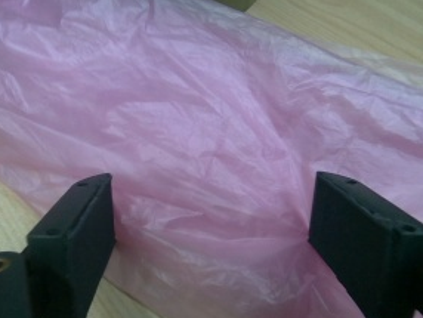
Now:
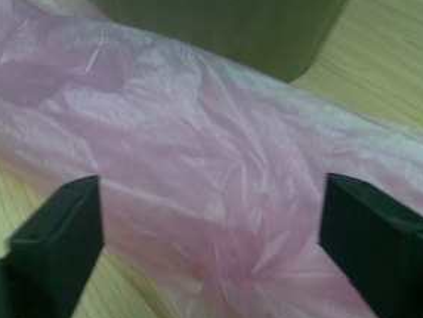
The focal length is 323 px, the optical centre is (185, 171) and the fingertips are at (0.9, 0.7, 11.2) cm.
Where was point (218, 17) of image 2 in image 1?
out of view
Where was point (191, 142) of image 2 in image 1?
[139, 86]
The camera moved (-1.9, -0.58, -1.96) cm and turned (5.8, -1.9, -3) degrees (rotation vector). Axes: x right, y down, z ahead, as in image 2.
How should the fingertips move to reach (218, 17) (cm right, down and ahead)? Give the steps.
In image 1: out of view, so can't triangulate
Estimated depth ≈ 15.9 cm
Right of the camera = (x - centre x) · depth / focal length = (218 - 185) · 15.9 / 323 = 1.6 cm
Down from the camera = (y - centre y) · depth / focal length = (17 - 171) · 15.9 / 323 = -7.6 cm
Offset = (right, down, depth) - fingertips = (1.6, -7.6, 15.9) - (0.9, 0.7, 11.2) = (0.7, -8.3, 4.7) cm
Between the fingers? no
